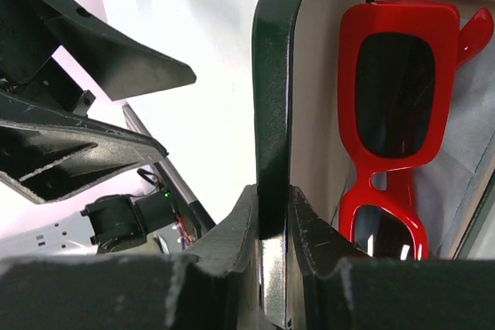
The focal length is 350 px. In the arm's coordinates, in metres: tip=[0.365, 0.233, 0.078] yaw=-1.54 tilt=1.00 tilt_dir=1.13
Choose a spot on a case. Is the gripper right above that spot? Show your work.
Case: pixel (299, 10)
Spot straight below the gripper: (321, 170)
Gap right in the image ≈ 0.015 m, ignoring height (the point only appears left of the landing spot because of the viewpoint)
Gap up in the image ≈ 0.074 m
Image right, in the arm's axes = (cos(yaw), sin(yaw)) = (cos(-1.54), sin(-1.54)) = (0.031, -1.000)
Image up, in the arm's axes = (-sin(yaw), cos(yaw)) = (1.000, 0.031)
Move = gap right × image right + gap up × image up = 0.015 × (0.031, -1.000) + 0.074 × (1.000, 0.031) = (0.074, -0.013) m
Target = tip + move = (0.365, 0.233) + (0.074, -0.013) = (0.439, 0.220) m
Distance to move = √(0.074² + (-0.013)²) = 0.075 m
Lined up (within 0.02 m)? 0.075 ≥ 0.02, so no
